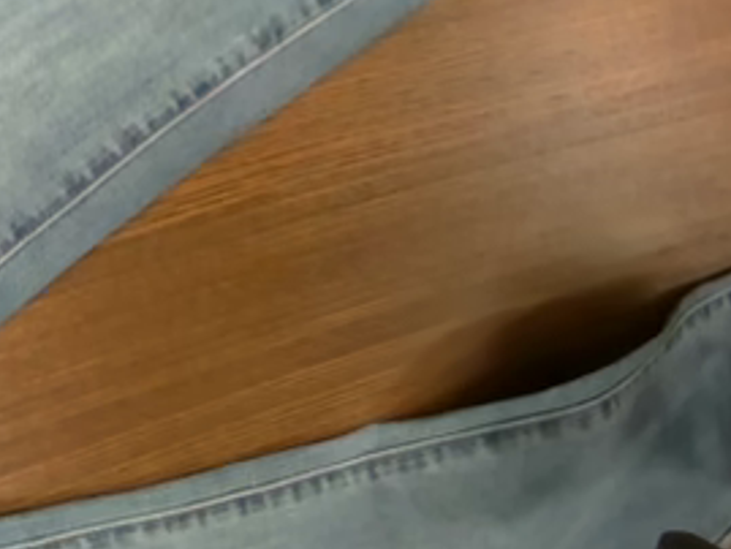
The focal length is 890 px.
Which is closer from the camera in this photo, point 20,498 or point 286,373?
point 20,498

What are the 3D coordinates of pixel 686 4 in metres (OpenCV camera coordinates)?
(0.153, -0.132, 0.455)

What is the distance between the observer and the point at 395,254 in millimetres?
406

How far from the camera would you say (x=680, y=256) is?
18.33 inches

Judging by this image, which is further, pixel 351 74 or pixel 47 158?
pixel 351 74

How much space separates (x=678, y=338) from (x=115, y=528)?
0.944ft

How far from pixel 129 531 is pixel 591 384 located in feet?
0.756

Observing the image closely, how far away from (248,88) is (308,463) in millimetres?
167

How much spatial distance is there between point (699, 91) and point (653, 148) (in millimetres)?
38

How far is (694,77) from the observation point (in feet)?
1.510

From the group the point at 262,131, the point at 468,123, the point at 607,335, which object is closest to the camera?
the point at 262,131

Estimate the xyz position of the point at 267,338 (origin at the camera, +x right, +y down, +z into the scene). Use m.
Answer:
(-0.044, 0.028, 0.386)

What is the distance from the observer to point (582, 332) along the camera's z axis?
1.467 ft

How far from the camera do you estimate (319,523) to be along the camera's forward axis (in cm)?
40.0

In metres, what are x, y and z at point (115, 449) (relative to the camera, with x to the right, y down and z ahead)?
(-0.106, 0.074, 0.363)

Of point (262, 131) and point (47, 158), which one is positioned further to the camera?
point (262, 131)

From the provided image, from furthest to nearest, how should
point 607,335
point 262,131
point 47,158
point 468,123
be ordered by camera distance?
1. point 607,335
2. point 468,123
3. point 262,131
4. point 47,158

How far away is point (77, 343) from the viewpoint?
354mm

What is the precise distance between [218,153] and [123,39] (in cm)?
6.1

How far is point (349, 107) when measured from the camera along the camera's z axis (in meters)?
0.392

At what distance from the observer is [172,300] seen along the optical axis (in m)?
0.368

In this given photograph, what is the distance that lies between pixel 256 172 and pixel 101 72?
0.078 m

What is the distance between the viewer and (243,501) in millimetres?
386
